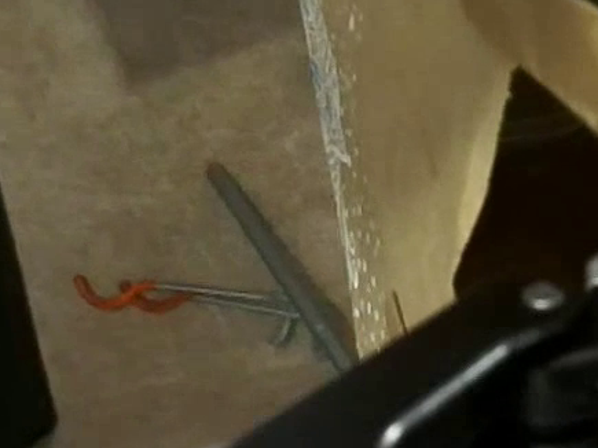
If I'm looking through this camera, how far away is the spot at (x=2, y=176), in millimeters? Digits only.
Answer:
1751
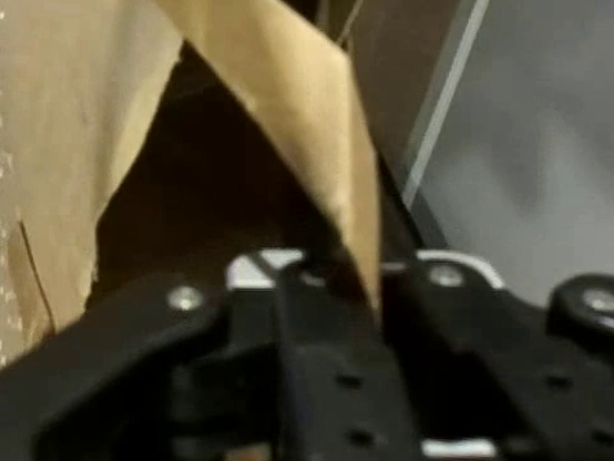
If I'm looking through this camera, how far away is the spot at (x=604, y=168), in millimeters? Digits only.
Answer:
1217
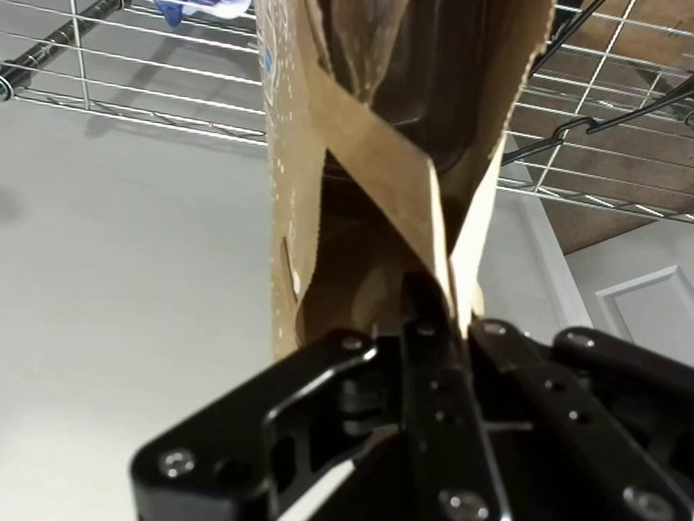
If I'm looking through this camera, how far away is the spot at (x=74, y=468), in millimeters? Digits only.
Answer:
424
